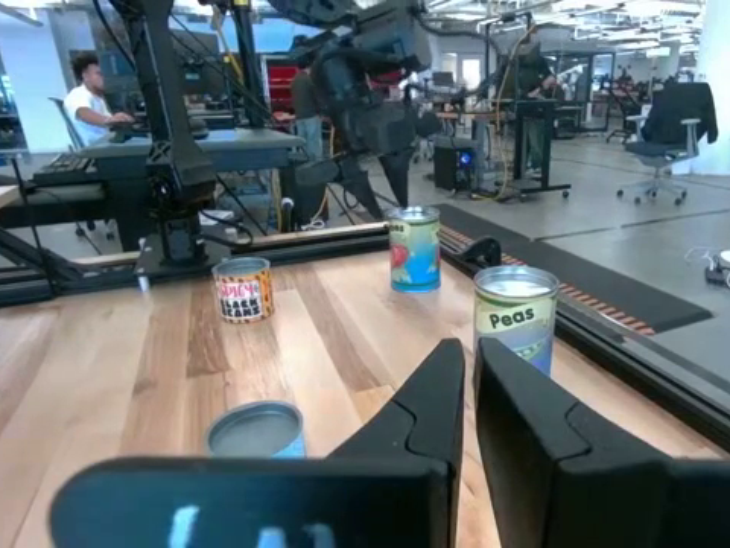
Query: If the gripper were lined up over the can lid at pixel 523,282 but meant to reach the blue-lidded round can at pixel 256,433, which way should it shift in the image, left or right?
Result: left
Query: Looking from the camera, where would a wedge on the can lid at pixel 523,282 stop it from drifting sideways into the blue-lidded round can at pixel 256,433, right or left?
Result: left
